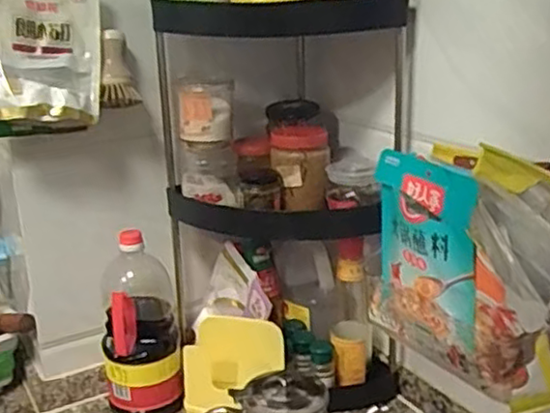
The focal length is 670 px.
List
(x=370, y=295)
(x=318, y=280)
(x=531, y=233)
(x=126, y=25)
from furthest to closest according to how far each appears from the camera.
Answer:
(x=318, y=280), (x=126, y=25), (x=370, y=295), (x=531, y=233)

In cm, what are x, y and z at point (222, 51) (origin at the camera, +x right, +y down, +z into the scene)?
(-7.1, -21.0, 90.8)

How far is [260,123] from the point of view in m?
1.118

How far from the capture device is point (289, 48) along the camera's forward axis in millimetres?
925

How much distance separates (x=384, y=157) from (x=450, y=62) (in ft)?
0.729

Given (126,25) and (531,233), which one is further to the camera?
(126,25)

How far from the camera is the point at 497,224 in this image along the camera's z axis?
2.319ft

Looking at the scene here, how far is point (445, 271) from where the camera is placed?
73.3 centimetres

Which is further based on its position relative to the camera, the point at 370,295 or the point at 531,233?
the point at 370,295

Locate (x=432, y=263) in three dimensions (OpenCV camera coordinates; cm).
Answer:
(17.2, 6.2, 74.4)

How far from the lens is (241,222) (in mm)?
954

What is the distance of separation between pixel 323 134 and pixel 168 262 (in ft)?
1.234

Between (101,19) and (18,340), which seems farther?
(18,340)

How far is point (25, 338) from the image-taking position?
1.061m

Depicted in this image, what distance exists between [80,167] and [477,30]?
2.028ft

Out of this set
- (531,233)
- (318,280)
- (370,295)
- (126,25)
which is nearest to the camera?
(531,233)

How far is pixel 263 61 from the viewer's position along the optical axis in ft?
3.083

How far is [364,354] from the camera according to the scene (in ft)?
3.433

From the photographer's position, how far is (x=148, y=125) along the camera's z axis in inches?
40.12

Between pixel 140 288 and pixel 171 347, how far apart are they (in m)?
0.100

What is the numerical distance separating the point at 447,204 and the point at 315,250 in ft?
1.285

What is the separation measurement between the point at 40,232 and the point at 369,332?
1.762ft

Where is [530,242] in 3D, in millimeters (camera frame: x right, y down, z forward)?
(253, 35, 678)
